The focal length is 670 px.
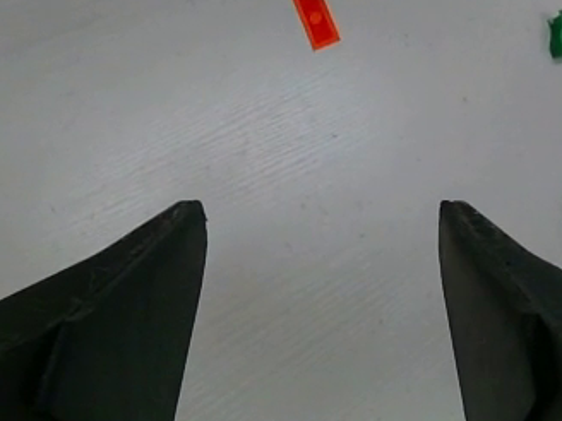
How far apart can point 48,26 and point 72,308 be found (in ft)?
1.101

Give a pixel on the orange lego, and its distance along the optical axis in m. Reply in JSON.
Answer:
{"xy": [317, 12], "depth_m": 0.175}

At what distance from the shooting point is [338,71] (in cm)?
42.4

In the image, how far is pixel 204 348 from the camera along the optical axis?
36.2 centimetres

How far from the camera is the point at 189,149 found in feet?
1.271

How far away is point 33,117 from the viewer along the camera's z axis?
0.372 meters

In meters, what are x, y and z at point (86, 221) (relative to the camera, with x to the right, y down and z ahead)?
(-0.101, 0.005, 0.365)

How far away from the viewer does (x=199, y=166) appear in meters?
0.386

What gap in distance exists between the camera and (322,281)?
0.386 meters

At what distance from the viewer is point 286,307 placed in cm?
37.7

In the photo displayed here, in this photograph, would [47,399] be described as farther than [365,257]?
No

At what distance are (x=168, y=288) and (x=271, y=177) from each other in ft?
0.894

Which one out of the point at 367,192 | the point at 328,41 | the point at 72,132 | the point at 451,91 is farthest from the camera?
the point at 451,91

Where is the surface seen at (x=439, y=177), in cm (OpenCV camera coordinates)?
(10.1, -2.1, 42.1)

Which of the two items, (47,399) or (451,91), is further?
(451,91)

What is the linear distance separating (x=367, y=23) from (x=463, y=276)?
1.156ft

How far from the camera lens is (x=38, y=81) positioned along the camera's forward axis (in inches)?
14.88

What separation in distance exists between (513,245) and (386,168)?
1.006 ft
